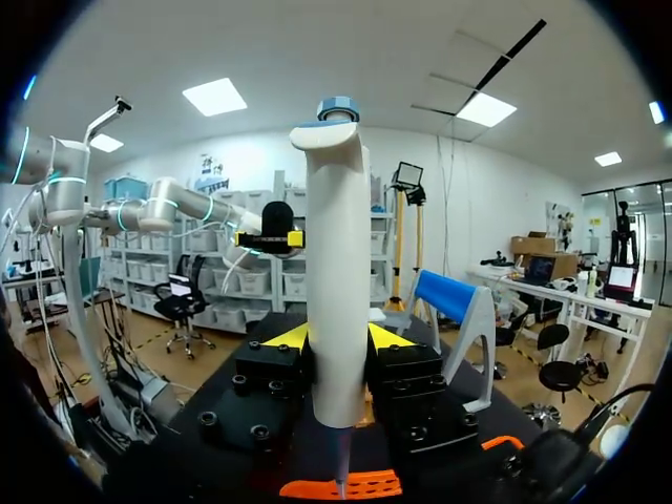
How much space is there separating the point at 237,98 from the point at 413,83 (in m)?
1.819

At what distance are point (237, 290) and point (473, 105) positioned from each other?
328.0cm

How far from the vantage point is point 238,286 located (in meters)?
2.120

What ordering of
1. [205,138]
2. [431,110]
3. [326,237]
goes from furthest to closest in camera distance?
[205,138]
[431,110]
[326,237]

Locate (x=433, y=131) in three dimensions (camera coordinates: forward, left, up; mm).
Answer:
(2614, -1293, 1579)

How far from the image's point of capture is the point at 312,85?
1780 millimetres

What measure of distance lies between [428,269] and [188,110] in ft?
11.954

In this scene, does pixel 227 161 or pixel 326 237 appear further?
pixel 227 161

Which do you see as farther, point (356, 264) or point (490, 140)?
point (490, 140)

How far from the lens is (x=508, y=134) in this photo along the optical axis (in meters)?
2.175

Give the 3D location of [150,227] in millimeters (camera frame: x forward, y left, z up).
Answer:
(532, 628, 58)

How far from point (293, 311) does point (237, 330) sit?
67.2 cm

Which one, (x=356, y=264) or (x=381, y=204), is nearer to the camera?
(x=356, y=264)

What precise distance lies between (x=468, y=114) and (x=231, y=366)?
303.0 cm

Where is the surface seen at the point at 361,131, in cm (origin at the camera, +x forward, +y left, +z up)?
(266.1, -28.2, 149.8)

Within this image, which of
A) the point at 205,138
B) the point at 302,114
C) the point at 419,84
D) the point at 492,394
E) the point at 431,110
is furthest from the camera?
the point at 205,138

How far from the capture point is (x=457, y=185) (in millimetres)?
2691

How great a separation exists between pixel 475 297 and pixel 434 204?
8.695 ft

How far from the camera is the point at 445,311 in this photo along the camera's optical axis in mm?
378

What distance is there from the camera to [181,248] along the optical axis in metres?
2.240

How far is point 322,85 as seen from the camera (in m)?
1.786

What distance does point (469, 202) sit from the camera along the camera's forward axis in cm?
269.7

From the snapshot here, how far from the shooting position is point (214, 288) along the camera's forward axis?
7.103 ft
